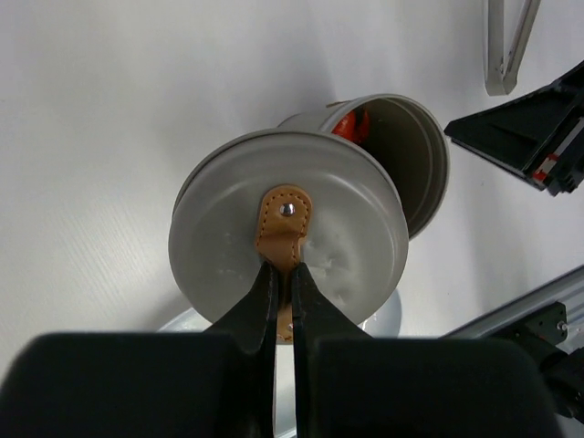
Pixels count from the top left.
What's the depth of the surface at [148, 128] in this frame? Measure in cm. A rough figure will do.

approx. 33 centimetres

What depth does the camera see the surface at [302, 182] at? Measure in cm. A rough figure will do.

approx. 14 centimetres

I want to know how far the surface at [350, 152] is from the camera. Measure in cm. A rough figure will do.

approx. 14 centimetres

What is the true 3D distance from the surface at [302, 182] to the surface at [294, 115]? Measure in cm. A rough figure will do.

approx. 25 centimetres

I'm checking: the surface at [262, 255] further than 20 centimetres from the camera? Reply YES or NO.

NO

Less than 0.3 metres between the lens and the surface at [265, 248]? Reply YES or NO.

YES

